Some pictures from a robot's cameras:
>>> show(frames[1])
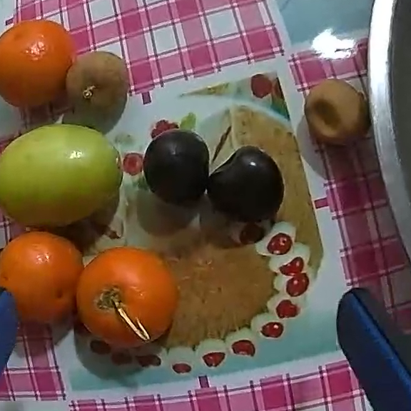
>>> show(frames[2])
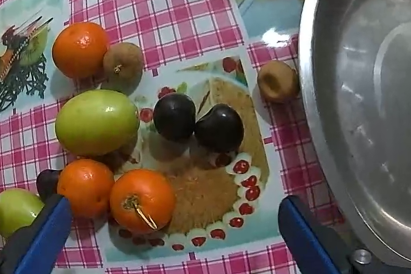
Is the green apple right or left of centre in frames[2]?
left

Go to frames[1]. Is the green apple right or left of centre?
left

